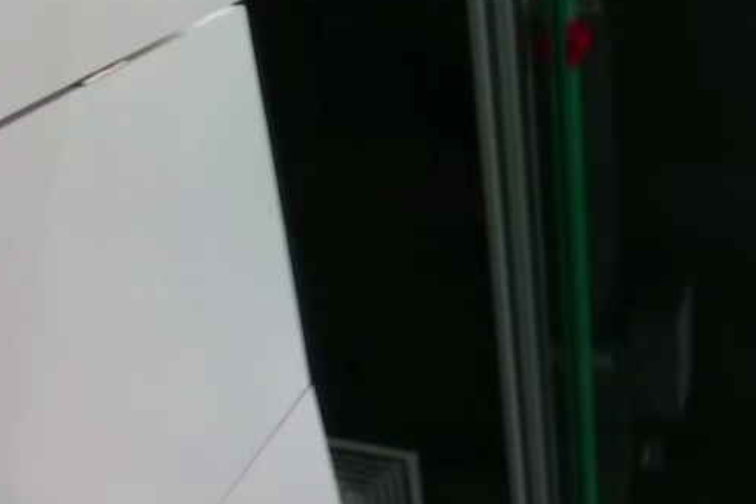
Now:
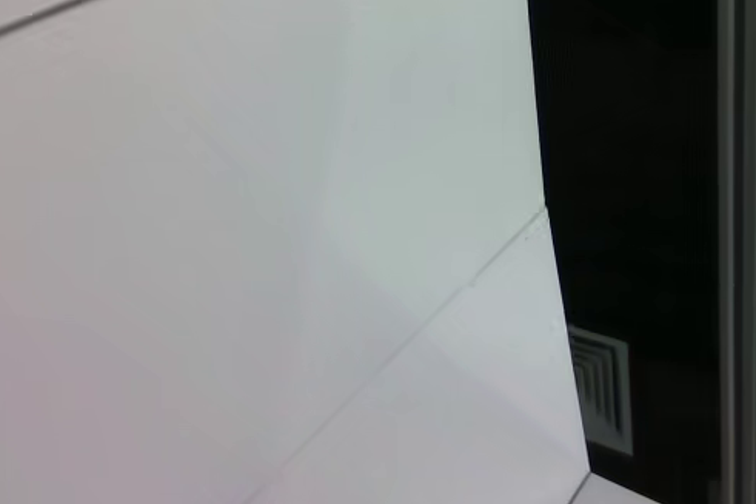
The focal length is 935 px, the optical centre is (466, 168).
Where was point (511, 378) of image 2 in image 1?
out of view
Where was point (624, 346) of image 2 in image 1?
[414, 456]
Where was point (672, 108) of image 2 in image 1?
[442, 213]
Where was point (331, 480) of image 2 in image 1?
out of view
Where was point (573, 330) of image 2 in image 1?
[357, 446]
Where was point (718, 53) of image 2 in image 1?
[482, 158]
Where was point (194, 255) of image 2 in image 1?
out of view
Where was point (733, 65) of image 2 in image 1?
[497, 170]
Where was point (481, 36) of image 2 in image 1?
[224, 219]
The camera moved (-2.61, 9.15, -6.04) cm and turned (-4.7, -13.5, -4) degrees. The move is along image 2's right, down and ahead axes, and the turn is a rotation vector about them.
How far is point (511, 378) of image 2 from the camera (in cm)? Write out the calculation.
In image 1: out of view, so can't triangulate
Depth ≈ 100.9 cm
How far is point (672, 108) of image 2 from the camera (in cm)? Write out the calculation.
In image 1: (442, 213)
Lens distortion: small
Without the rotation = (442, 213) rotated by (4.7, 13.5, 4) degrees = (665, 142)
Parallax in y = 142 - 108 = 34 px
Pixels from centre = 142 - 168 = -26 px
Depth = (focal length * move down - pixels from centre * move ahead) / parallax = (935 * 9.15 - (-26) * (-6.04)) / 34 = (8555.25 - 157.04) / 34 = 8398.21 / 34 = 247.0 cm
